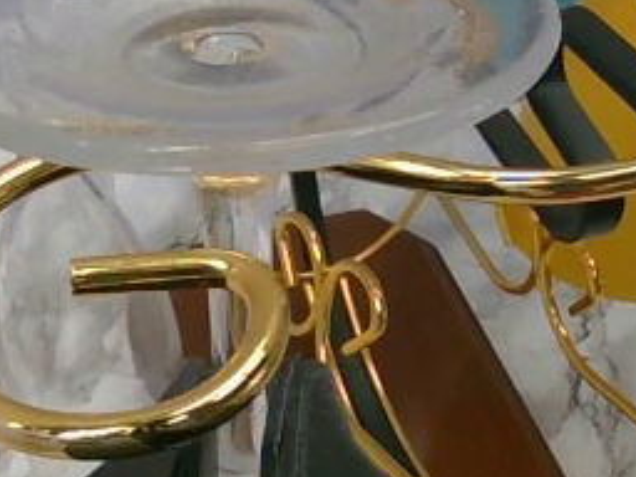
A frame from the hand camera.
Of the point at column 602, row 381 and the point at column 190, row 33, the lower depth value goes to the point at column 190, row 33.
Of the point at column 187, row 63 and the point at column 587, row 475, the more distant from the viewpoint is the point at column 587, row 475.
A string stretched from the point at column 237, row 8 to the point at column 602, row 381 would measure 34.9 centimetres.
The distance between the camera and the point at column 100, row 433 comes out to 9.2 centimetres.
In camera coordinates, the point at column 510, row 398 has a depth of 41.4 centimetres.
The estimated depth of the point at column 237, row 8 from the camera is 11.6 centimetres.
